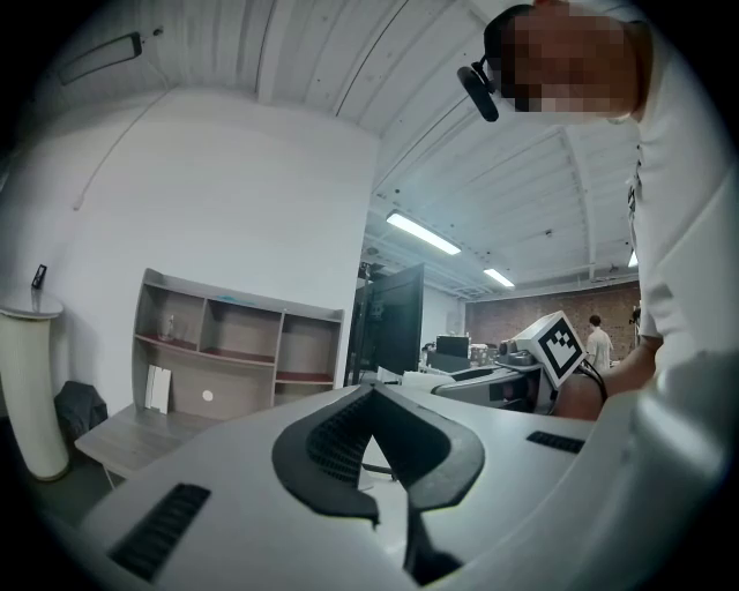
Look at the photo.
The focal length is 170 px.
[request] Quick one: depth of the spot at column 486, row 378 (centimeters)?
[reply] 16.4 cm.
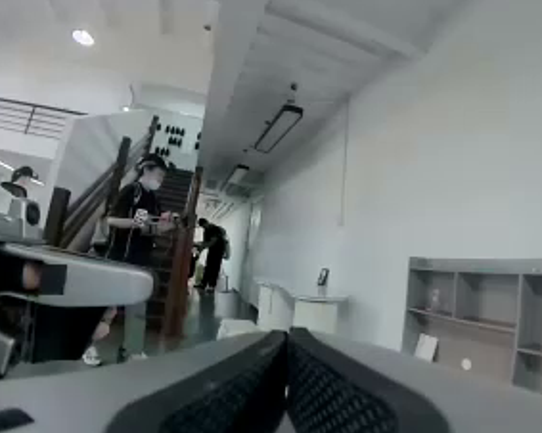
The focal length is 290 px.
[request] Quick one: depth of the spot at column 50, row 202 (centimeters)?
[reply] 263.2 cm.
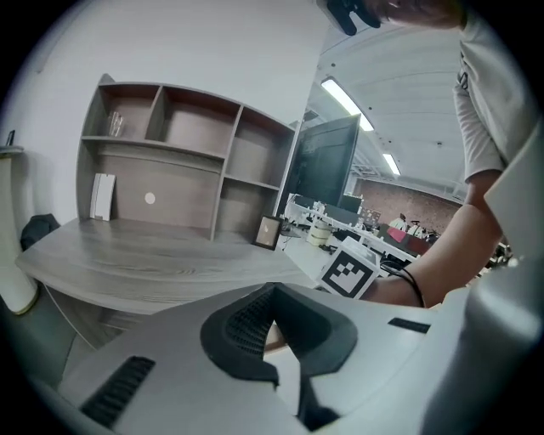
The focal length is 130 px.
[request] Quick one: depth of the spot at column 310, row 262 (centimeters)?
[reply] 220.9 cm.
